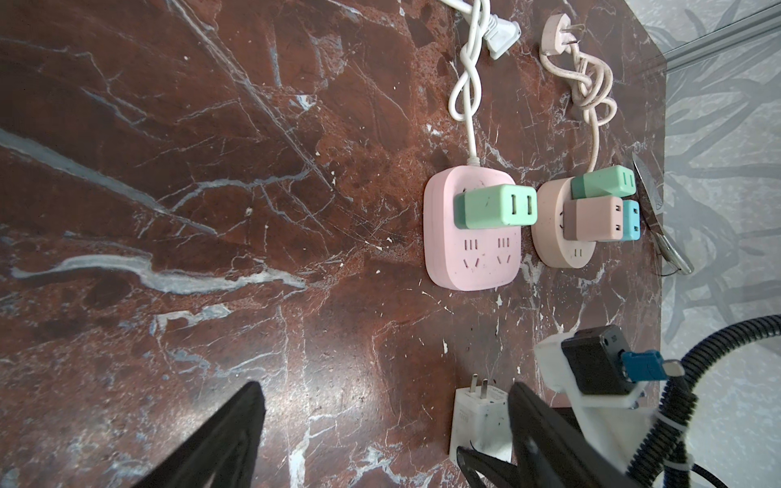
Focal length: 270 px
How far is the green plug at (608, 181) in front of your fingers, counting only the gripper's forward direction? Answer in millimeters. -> 214
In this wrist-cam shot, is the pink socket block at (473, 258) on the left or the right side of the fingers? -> right
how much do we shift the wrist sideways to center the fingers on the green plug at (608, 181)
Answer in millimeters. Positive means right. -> 230
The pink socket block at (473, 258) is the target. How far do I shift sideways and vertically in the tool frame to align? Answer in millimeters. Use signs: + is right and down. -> [72, 25]
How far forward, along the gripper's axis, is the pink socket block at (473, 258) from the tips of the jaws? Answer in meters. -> 0.136
